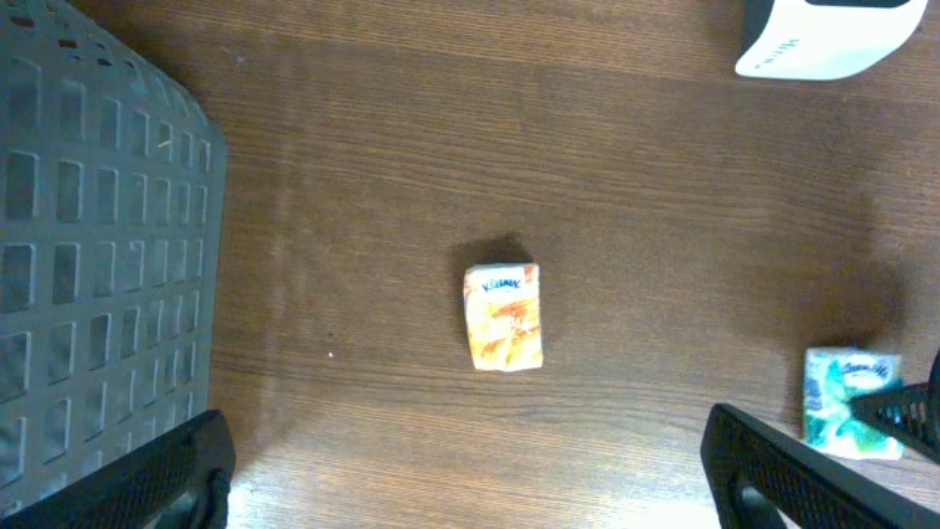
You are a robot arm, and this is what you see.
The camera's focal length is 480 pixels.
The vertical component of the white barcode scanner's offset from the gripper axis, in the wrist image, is 7.0 centimeters up.
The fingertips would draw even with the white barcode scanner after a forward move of 26.6 centimeters.
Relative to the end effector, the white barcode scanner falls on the right.
